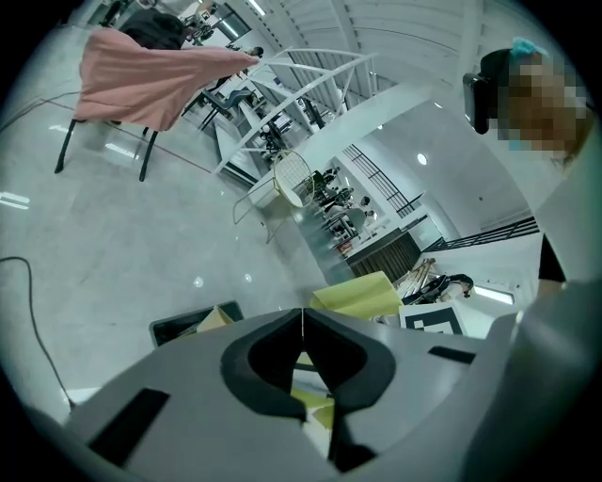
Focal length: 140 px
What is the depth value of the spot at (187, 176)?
The spot at (187, 176) sits about 87.5 cm away.
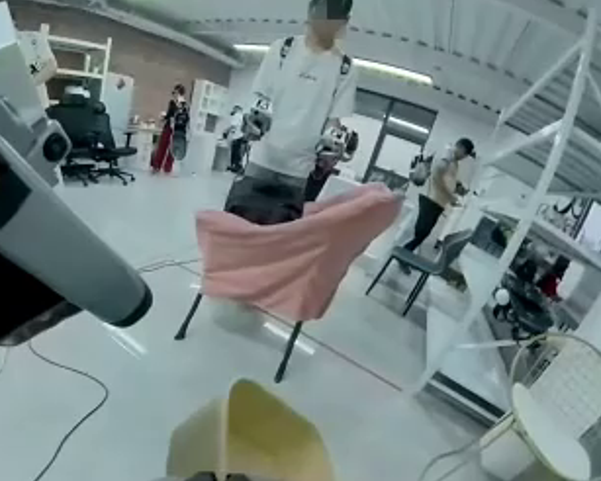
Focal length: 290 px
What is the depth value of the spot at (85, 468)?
The spot at (85, 468) sits about 51.3 cm away.
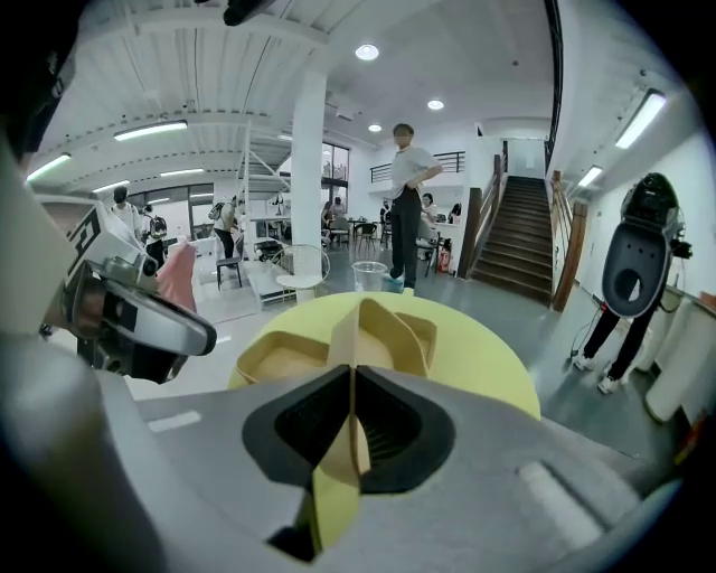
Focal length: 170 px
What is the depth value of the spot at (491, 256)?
The spot at (491, 256) sits about 222.0 cm away.
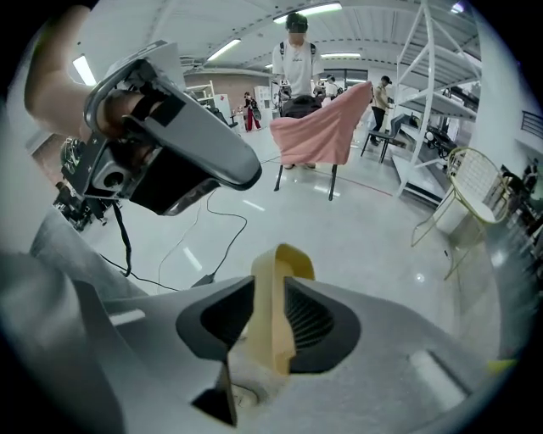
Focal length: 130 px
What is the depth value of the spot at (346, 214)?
The spot at (346, 214) sits about 88.6 cm away.
